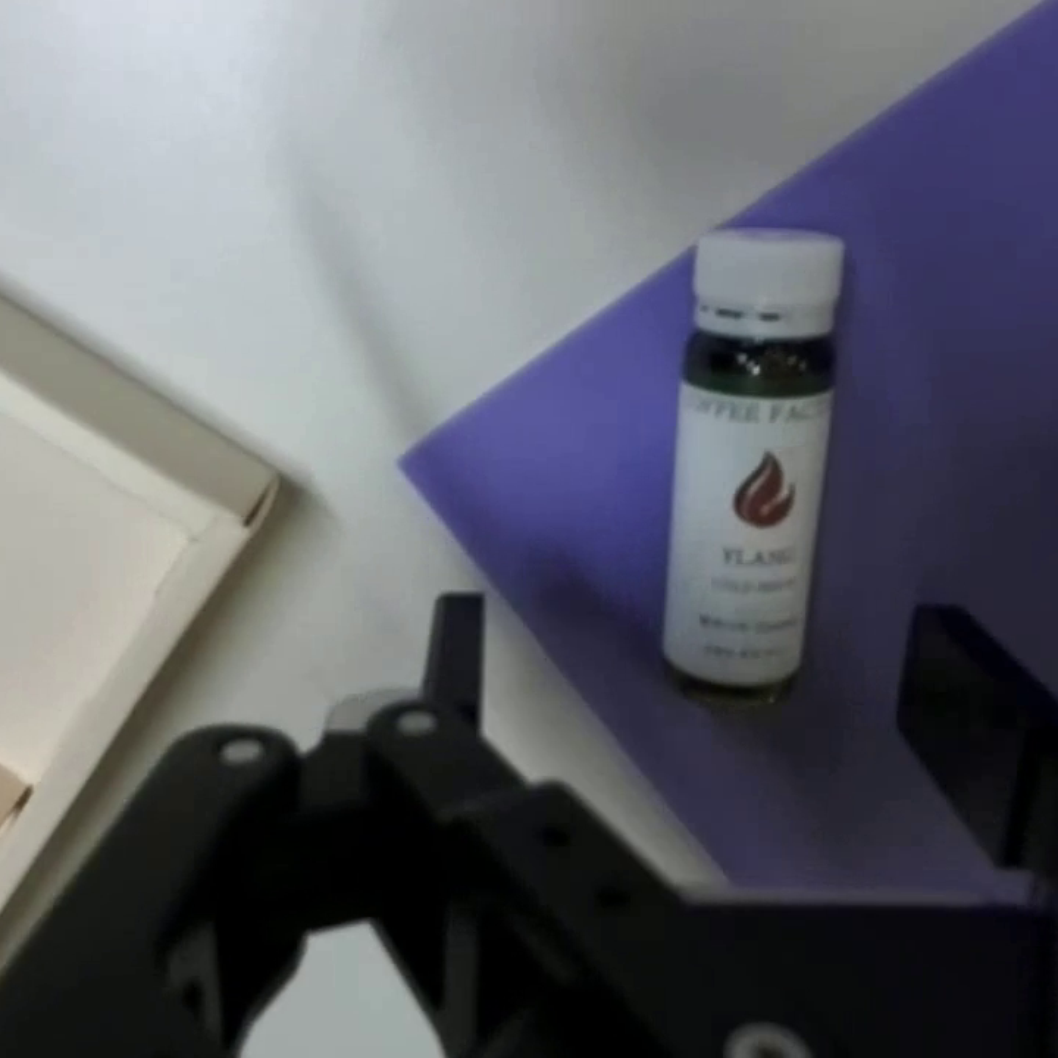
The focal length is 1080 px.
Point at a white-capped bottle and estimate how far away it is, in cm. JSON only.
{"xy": [757, 362], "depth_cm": 17.2}
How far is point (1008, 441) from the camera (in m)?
0.187
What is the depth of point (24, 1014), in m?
0.080
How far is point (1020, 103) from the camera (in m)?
0.166
